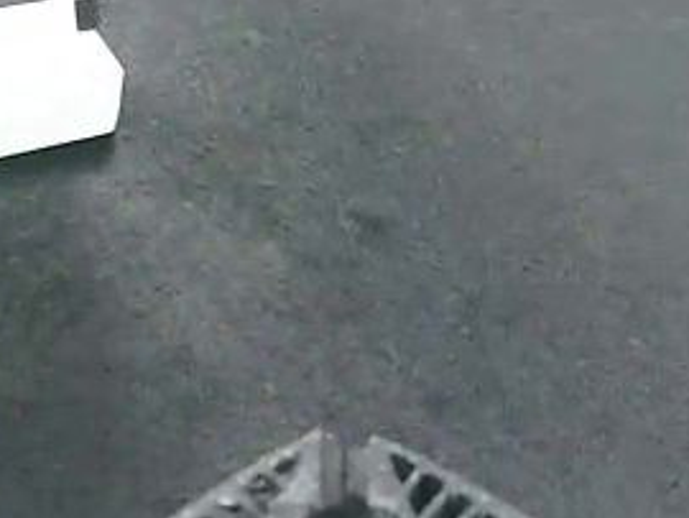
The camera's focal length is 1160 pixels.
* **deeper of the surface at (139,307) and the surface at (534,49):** The surface at (534,49)
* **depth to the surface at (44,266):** 0.253 m
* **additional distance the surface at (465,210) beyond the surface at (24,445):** 0.064 m
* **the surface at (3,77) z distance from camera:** 0.266 m
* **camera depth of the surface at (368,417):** 0.244 m
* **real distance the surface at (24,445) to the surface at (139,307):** 0.039 m
